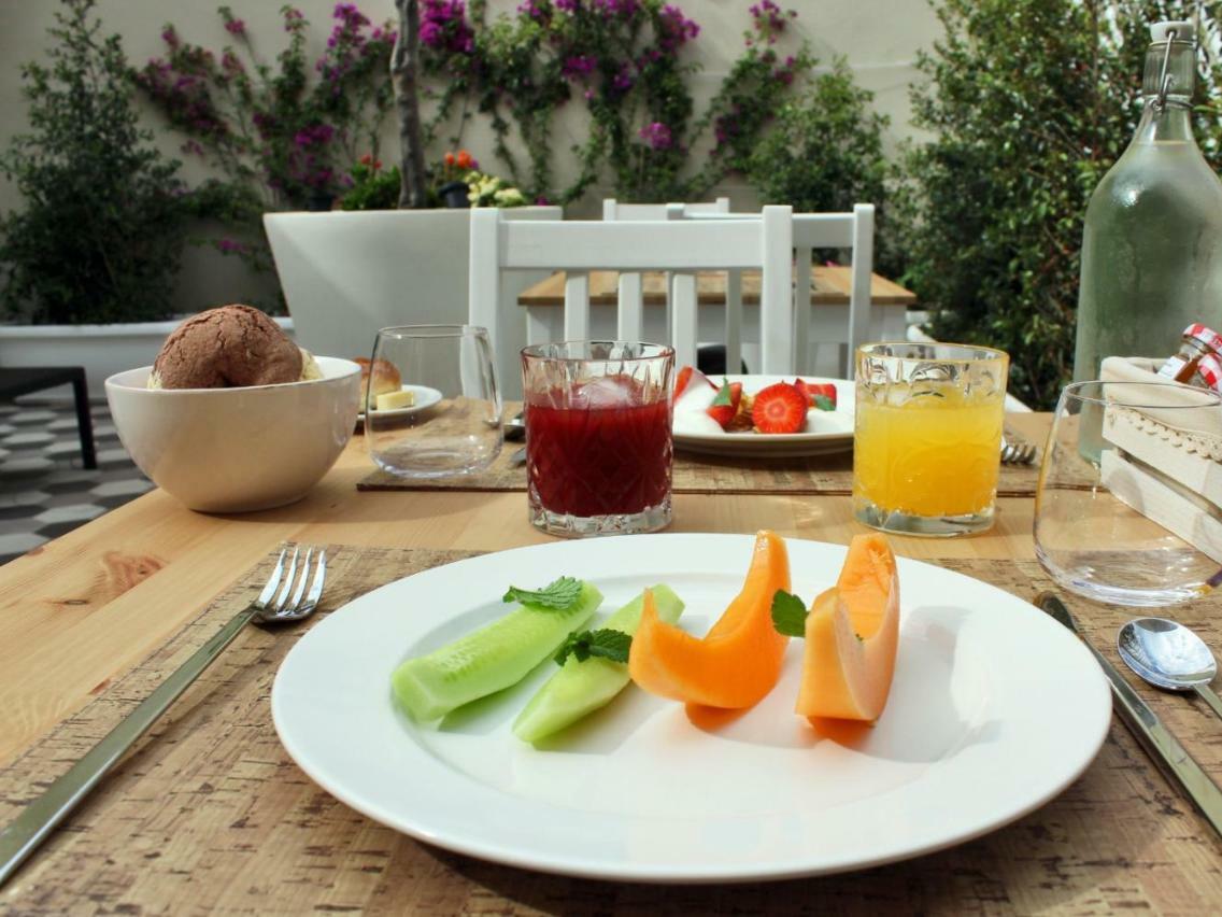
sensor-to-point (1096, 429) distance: 25 inches.
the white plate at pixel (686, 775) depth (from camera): 19 inches.
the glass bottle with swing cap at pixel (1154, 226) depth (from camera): 31 inches.
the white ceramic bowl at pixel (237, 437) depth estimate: 30 inches.
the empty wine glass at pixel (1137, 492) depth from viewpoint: 25 inches.
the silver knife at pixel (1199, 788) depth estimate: 19 inches.
